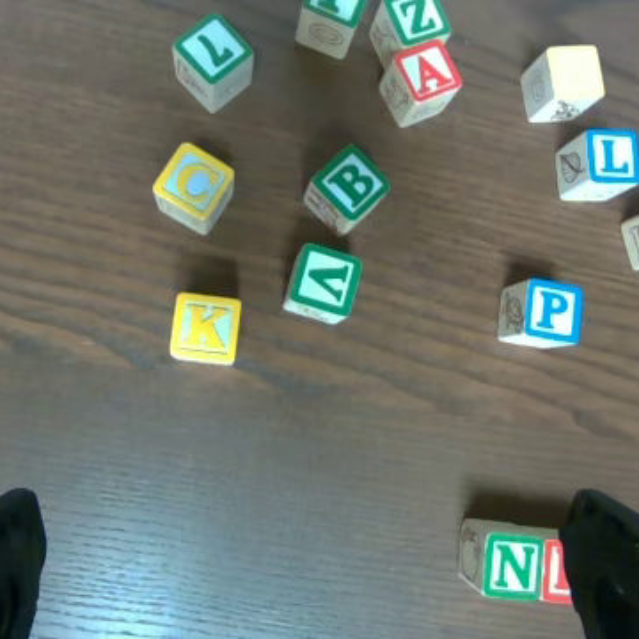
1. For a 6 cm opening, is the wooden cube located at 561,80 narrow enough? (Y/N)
Y
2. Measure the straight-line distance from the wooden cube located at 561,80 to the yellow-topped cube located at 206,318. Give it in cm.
22.9
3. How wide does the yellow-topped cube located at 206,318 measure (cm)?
2.9
